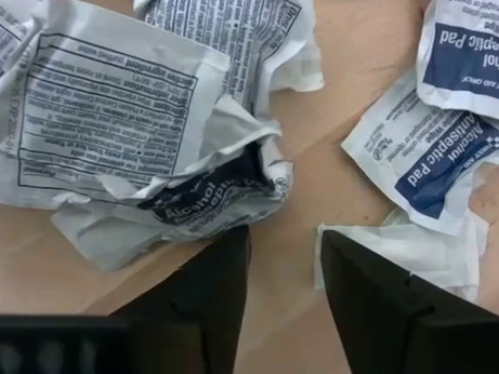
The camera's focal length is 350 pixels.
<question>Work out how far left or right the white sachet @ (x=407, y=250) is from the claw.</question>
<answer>4.1 cm to the right.</answer>
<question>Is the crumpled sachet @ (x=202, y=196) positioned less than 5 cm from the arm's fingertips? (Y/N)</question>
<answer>Y.</answer>
